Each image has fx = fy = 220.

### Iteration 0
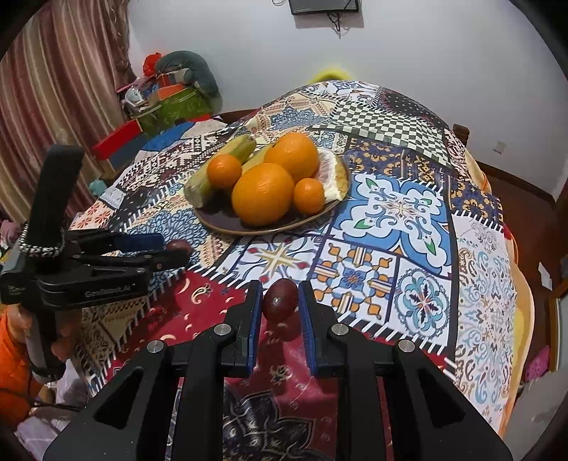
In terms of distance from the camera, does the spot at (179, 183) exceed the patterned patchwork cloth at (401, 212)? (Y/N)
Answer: Y

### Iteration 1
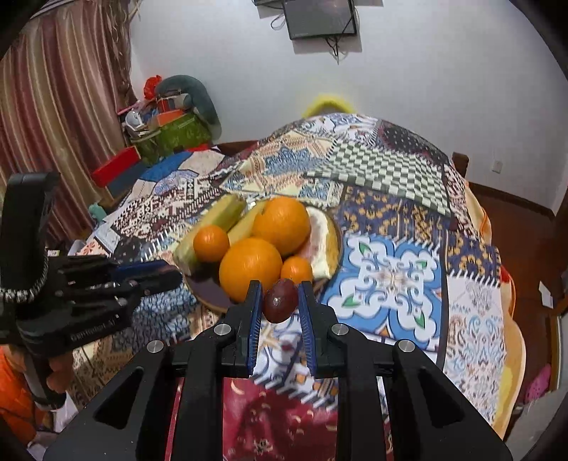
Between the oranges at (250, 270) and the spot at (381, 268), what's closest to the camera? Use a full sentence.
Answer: Measured from the camera, the closer of the oranges at (250, 270) and the spot at (381, 268) is the oranges at (250, 270).

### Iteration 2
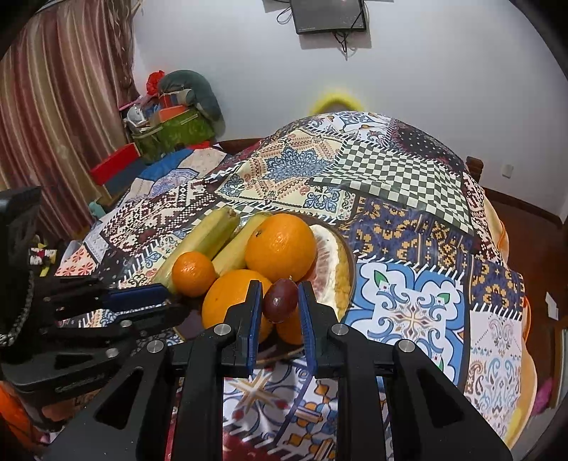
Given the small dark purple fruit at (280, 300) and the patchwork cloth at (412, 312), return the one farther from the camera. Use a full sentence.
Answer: Of the small dark purple fruit at (280, 300) and the patchwork cloth at (412, 312), the more remote from the camera is the patchwork cloth.
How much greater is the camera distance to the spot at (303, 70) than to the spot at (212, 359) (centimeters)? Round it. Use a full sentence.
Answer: The depth of the spot at (303, 70) exceeds that of the spot at (212, 359) by 98 centimetres.
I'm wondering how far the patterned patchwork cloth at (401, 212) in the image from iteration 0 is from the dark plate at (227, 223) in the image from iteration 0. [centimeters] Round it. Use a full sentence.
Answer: Measured in 3D, the distance from the dark plate at (227, 223) in the image from iteration 0 to the patterned patchwork cloth at (401, 212) in the image from iteration 0 is 18 centimetres.
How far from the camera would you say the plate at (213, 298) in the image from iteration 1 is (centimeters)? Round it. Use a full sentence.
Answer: From where the picture was taken, the plate at (213, 298) in the image from iteration 1 is about 21 centimetres away.
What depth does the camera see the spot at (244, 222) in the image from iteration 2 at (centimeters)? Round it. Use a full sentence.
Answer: Along the camera's viewing axis, the spot at (244, 222) in the image from iteration 2 is 29 centimetres out.
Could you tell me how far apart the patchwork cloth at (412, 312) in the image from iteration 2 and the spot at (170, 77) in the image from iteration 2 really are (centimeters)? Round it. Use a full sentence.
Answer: Between the patchwork cloth at (412, 312) in the image from iteration 2 and the spot at (170, 77) in the image from iteration 2, the distance is 187 centimetres.
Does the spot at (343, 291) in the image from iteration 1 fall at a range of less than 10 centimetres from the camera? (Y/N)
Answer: N
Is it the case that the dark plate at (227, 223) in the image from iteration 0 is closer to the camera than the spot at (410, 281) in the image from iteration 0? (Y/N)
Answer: N
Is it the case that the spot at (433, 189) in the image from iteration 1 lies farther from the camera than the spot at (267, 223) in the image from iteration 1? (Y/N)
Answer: Y
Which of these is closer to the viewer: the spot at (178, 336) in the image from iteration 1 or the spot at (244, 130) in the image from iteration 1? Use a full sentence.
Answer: Looking at the spot at (178, 336) in the image from iteration 1 and the spot at (244, 130) in the image from iteration 1, what sits nearer the lens is the spot at (178, 336) in the image from iteration 1.
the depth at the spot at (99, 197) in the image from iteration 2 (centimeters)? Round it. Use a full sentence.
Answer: The z-distance from the camera to the spot at (99, 197) in the image from iteration 2 is 91 centimetres.
